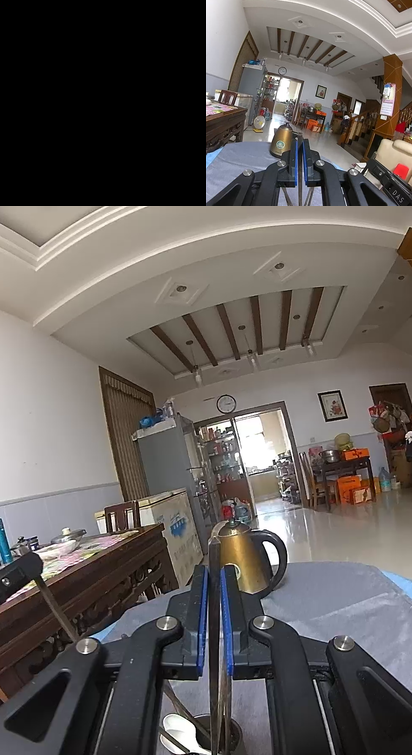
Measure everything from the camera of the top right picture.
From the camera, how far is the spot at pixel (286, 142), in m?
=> Close to 0.63 m.
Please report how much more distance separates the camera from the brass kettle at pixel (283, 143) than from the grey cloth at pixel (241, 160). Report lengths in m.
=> 0.19 m, approximately.
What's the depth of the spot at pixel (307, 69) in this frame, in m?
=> That's 4.94 m.
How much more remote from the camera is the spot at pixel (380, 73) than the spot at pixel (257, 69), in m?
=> The spot at pixel (380, 73) is farther by 0.81 m.
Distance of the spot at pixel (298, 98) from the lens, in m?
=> 4.89 m, roughly.
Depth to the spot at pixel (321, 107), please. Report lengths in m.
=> It's about 5.11 m away.
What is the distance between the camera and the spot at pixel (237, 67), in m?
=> Its depth is about 2.33 m.
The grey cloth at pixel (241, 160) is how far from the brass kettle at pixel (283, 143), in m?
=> roughly 0.28 m
